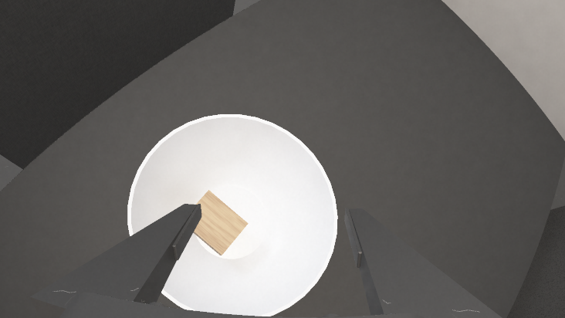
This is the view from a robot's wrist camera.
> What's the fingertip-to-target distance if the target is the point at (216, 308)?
15.0 centimeters
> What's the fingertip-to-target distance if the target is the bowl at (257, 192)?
18.3 centimeters
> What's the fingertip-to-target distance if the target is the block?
14.2 centimeters
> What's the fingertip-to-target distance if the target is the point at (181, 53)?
27.9 centimeters
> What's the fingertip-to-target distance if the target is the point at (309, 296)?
20.2 centimeters
